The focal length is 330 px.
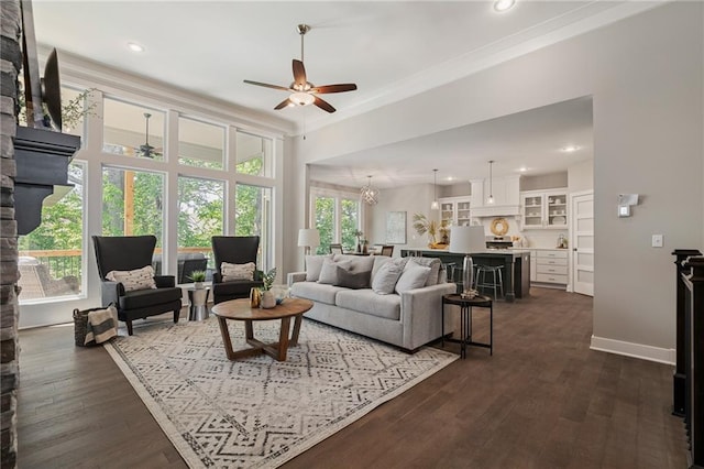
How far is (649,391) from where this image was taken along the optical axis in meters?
2.58

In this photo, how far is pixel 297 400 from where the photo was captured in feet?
7.92

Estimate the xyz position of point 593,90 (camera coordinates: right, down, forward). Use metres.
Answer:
(2.55, -1.52, 3.51)

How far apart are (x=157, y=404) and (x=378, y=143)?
4629 mm

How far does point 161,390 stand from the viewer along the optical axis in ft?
8.43

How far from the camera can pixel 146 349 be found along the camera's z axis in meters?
3.47

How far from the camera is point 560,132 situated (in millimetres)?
4918

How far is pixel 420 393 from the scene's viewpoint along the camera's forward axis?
254cm

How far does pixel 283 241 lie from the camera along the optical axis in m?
7.07

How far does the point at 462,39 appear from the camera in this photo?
395 centimetres

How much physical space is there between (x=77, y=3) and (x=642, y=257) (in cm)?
633

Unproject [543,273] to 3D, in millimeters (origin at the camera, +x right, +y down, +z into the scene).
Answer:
(4583, 932, 7926)

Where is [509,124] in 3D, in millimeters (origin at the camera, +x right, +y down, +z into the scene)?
(2140, -1484, 4500)

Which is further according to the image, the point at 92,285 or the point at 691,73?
the point at 92,285

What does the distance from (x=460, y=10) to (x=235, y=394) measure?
4.18 metres

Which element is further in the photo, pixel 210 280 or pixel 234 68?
pixel 210 280

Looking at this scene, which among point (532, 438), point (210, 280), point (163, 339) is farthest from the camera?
point (210, 280)

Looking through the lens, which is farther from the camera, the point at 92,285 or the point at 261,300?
the point at 92,285

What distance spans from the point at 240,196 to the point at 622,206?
5907 mm

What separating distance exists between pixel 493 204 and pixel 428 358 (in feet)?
21.6

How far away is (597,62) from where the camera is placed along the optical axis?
3.48 meters

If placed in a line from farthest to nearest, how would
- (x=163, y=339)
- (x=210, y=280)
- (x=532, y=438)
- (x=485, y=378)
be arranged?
(x=210, y=280), (x=163, y=339), (x=485, y=378), (x=532, y=438)

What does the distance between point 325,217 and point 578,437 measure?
28.1 ft
